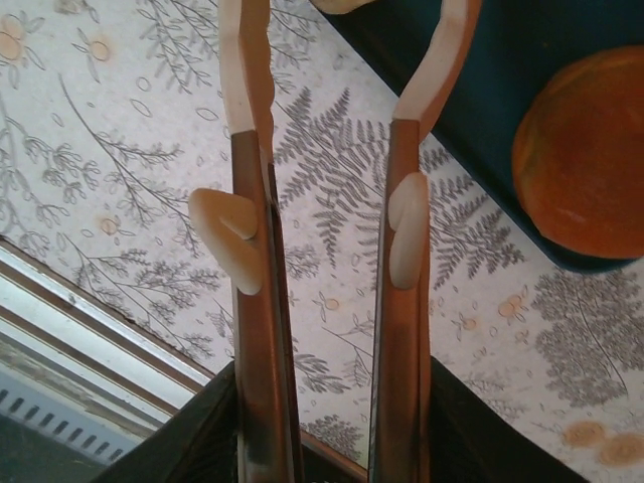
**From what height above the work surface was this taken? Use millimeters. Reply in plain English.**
The camera is 200 mm above the work surface.

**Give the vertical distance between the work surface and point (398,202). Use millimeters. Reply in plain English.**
Point (398,202) is 123 mm above the work surface.

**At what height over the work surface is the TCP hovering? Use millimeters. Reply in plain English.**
The fingertips are 127 mm off the work surface.

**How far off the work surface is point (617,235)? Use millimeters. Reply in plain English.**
Relative to the work surface, the height of point (617,235) is 51 mm.

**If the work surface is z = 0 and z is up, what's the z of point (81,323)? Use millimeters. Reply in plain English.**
Point (81,323) is 0 mm above the work surface.

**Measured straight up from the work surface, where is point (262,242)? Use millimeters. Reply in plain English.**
Point (262,242) is 123 mm above the work surface.

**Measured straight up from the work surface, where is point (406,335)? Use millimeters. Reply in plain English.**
Point (406,335) is 139 mm above the work surface.

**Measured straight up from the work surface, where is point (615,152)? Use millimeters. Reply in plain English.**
Measured up from the work surface, point (615,152) is at 52 mm.

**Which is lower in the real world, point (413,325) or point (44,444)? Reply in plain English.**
Of point (413,325) and point (44,444), point (44,444) is lower.

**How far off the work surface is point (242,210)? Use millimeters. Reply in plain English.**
Point (242,210) is 120 mm above the work surface.

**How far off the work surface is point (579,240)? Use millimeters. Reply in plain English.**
Measured up from the work surface, point (579,240) is at 43 mm.

